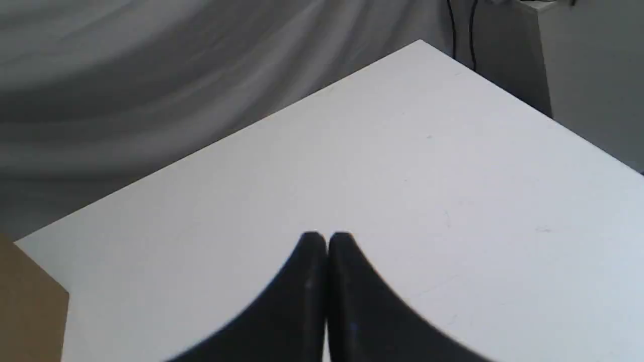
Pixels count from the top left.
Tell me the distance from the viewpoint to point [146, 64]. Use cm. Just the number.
110
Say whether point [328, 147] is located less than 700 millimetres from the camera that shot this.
Yes.
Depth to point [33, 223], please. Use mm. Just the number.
1238
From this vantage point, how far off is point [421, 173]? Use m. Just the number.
0.42
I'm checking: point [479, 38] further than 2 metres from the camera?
No.
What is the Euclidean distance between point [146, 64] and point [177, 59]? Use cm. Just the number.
7
